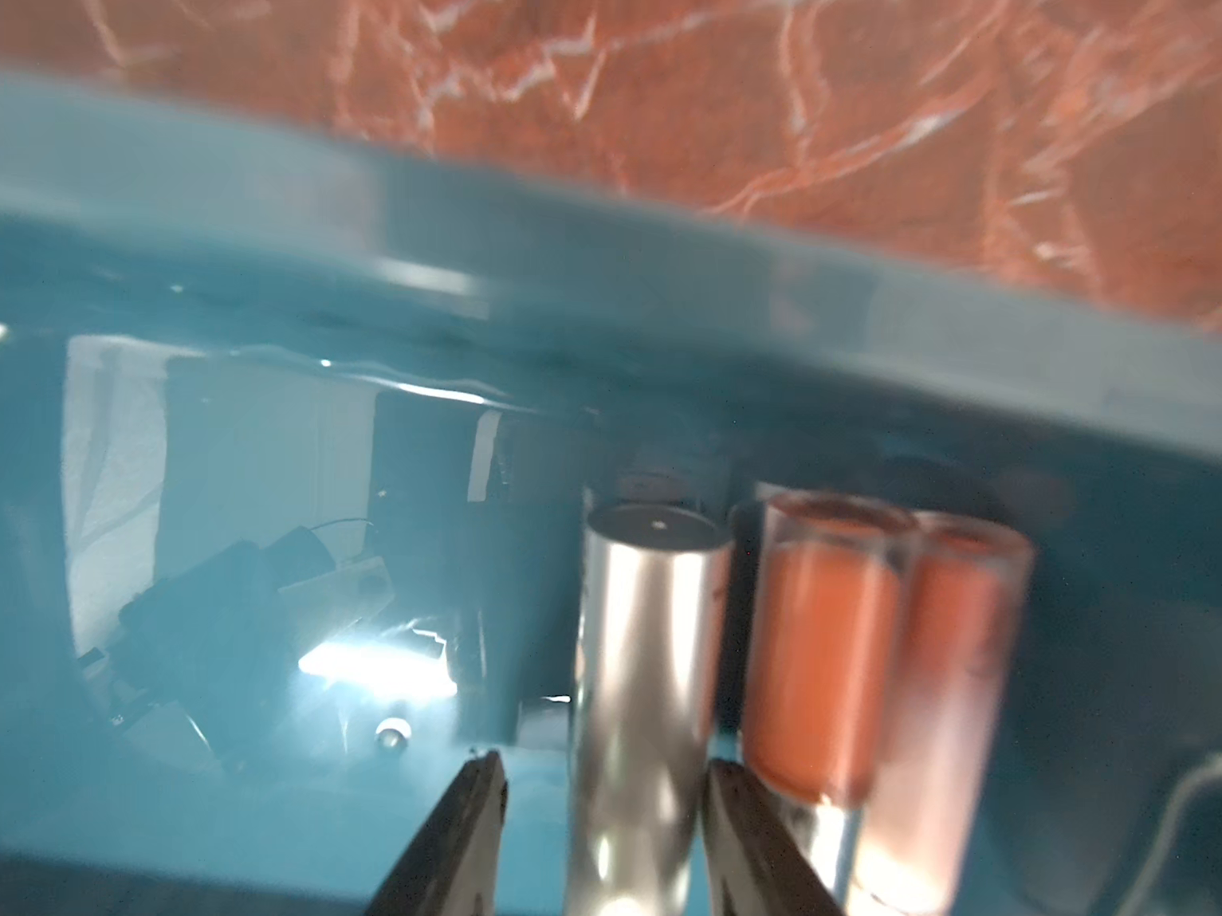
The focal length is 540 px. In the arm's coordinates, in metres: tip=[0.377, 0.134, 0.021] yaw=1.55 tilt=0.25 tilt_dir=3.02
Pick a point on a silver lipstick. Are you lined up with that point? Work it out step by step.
Silver lipstick: at (646, 658)
Where the gripper would land: (601, 781)
Offset right in the image ≈ 0.006 m
Offset up in the image ≈ 0.029 m
Image right, in the arm's axes = (cos(yaw), sin(yaw)) = (cos(1.55), sin(1.55)) = (0.021, 1.000)
Image up, in the arm's axes = (-sin(yaw), cos(yaw)) = (-1.000, 0.021)
Move = offset right × image right + offset up × image up = 0.006 × (0.021, 1.000) + 0.029 × (-1.000, 0.021) = (-0.029, 0.007) m
New position = tip + move = (0.377, 0.134) + (-0.029, 0.007) = (0.348, 0.141) m
Length of the move = √((-0.029)² + 0.007²) = 0.030 m
Lined up (within 0.02 m)? 0.030 ≥ 0.02, so no
